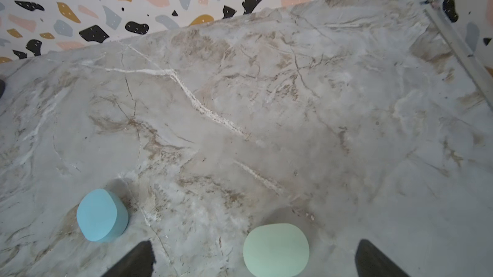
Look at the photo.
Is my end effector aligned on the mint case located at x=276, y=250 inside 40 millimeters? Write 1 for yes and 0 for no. 0
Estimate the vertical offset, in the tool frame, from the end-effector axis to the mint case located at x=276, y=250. 0.081 meters down.
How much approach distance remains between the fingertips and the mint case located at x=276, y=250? 0.059 meters.
